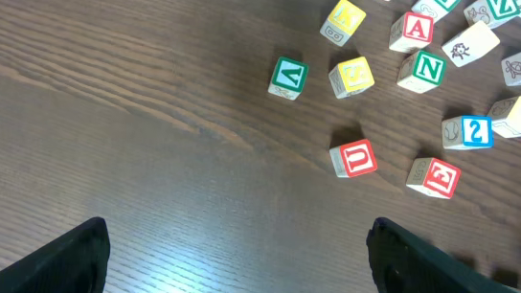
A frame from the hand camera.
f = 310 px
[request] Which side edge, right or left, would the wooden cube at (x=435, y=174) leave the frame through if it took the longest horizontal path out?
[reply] left
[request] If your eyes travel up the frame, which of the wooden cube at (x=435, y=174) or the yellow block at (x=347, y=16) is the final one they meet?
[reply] the yellow block
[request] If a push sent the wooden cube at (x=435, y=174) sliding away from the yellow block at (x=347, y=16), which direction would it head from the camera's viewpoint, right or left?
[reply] right
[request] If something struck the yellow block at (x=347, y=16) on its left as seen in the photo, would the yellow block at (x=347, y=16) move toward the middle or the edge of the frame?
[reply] the edge
